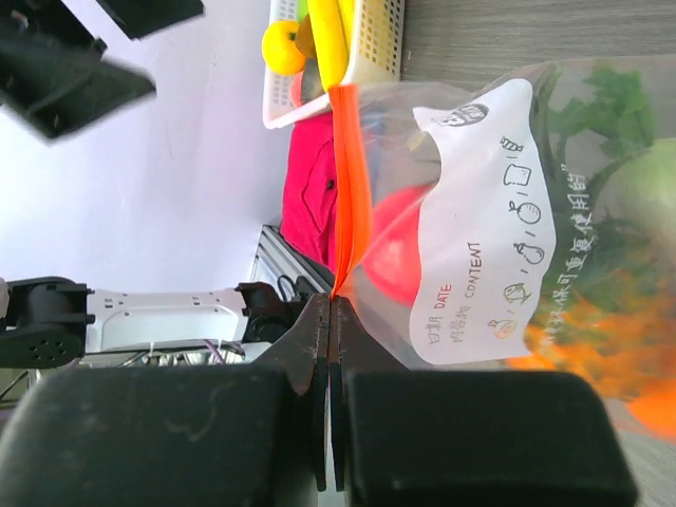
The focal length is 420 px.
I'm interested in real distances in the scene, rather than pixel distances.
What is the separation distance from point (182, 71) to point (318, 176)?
0.31 metres

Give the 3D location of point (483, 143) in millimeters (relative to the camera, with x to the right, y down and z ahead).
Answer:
(60, -46, 173)

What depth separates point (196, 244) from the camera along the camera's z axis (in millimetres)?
857

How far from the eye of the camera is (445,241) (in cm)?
16.2

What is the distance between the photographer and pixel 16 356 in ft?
1.40

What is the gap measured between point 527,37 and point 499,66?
3.6 centimetres

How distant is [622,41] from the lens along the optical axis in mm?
333

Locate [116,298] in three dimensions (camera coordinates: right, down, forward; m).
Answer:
(-0.274, 0.056, 0.504)

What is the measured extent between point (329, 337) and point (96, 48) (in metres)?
0.34

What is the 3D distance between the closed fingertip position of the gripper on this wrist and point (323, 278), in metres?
0.56

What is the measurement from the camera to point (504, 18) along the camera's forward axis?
0.43 meters

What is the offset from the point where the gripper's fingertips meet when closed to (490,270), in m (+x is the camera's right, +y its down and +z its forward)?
(0.063, -0.011, 0.015)

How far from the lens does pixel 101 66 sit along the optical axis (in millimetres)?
239

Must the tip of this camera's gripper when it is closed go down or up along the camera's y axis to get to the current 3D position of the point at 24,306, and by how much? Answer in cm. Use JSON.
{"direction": "down", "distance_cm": 4.2}

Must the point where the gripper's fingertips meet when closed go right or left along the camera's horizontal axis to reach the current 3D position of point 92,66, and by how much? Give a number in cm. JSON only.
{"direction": "left", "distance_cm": 14.1}

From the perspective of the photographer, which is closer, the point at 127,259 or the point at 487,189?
the point at 487,189

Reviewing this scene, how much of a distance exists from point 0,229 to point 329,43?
61.1cm

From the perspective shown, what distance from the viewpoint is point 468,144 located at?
0.17m

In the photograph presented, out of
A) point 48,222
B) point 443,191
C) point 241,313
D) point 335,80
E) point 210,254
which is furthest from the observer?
point 210,254

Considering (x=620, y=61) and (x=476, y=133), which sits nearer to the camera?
(x=476, y=133)

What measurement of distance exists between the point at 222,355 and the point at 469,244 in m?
0.51

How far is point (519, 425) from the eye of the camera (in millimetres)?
32

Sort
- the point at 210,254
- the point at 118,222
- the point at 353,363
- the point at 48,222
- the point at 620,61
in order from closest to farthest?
the point at 353,363, the point at 620,61, the point at 48,222, the point at 118,222, the point at 210,254

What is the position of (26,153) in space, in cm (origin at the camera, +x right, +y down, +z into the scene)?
(-49.4, -15.7, 64.6)

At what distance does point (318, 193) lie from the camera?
0.65 m
